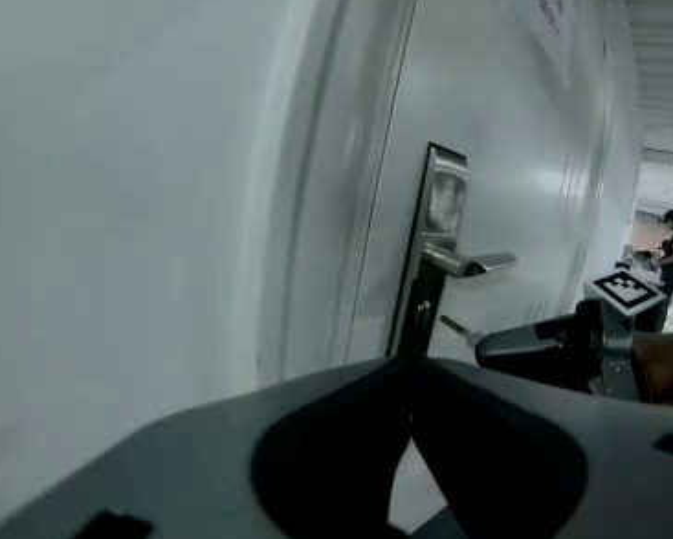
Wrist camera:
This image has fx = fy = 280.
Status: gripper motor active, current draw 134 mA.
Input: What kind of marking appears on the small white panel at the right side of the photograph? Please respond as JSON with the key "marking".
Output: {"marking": "black and white square fiducial marker"}
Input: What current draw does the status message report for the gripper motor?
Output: The reported current draw is 134 mA.
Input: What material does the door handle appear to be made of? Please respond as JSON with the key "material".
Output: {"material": "metal"}
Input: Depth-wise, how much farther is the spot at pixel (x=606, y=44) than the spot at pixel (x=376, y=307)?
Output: about 0.179 meters
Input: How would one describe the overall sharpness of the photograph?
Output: Soft and slightly blurry
